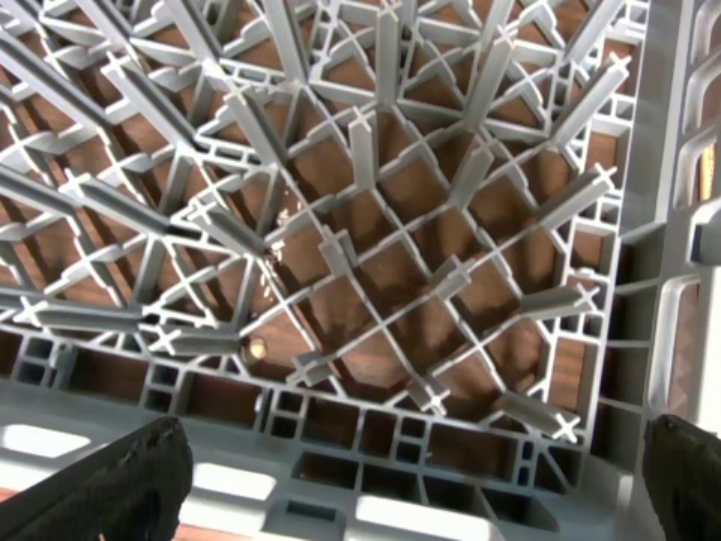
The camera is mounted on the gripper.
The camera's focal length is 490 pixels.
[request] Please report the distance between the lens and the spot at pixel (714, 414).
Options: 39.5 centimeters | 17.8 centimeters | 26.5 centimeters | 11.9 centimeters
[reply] 17.8 centimeters
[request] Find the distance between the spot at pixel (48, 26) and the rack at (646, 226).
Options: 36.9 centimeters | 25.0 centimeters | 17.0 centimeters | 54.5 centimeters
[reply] 36.9 centimeters
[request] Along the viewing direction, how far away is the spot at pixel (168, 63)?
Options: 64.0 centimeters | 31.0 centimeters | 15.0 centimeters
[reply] 31.0 centimeters
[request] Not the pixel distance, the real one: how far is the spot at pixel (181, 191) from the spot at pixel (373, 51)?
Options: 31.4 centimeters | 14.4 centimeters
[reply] 14.4 centimeters
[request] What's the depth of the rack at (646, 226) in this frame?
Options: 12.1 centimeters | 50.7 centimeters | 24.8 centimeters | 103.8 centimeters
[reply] 24.8 centimeters
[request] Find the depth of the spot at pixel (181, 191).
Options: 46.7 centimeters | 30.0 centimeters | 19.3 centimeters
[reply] 30.0 centimeters
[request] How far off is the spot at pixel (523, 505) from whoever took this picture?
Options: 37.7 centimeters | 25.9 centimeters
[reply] 25.9 centimeters
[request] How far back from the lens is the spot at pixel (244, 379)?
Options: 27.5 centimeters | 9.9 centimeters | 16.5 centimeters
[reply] 27.5 centimeters
